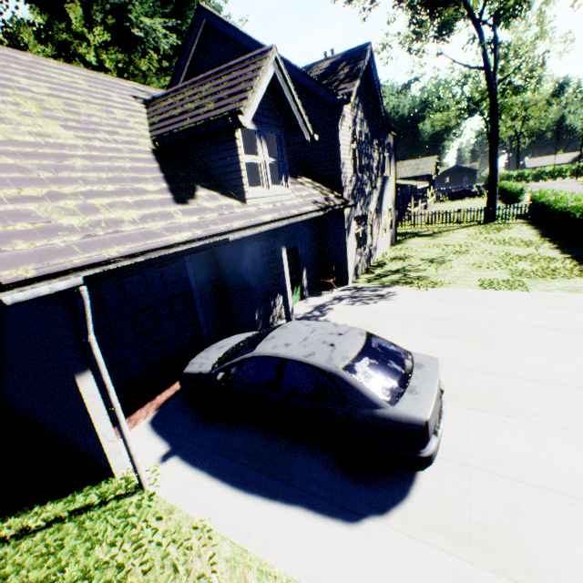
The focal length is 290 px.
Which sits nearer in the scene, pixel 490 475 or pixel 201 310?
pixel 490 475

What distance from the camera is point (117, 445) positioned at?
462 cm

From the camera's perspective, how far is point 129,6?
83.9ft

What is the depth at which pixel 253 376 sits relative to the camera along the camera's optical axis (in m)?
4.79

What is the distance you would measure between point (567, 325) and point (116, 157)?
10.9 metres

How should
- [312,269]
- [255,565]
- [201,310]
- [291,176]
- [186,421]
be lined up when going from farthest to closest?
1. [312,269]
2. [291,176]
3. [201,310]
4. [186,421]
5. [255,565]

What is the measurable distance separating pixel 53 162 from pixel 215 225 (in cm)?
255

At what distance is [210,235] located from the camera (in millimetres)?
5145

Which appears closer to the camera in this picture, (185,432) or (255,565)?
(255,565)

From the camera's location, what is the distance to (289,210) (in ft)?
25.0

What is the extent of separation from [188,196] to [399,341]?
6076 mm

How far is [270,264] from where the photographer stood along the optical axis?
9.43 m

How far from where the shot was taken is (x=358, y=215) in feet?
45.6

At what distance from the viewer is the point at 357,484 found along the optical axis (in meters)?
4.07

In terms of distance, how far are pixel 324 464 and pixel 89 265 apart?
4246mm

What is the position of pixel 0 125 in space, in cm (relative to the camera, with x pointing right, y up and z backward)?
(-454, 259, -455)

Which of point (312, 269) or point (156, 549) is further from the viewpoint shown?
point (312, 269)

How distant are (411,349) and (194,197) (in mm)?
6034

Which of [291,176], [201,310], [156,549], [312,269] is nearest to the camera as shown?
[156,549]

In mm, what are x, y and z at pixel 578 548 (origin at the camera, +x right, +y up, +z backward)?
(3048, -2729, -3092)

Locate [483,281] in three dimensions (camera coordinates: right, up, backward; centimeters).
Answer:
(722, 39, -1098)

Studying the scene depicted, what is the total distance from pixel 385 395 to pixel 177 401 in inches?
180

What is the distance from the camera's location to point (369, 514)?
368 centimetres
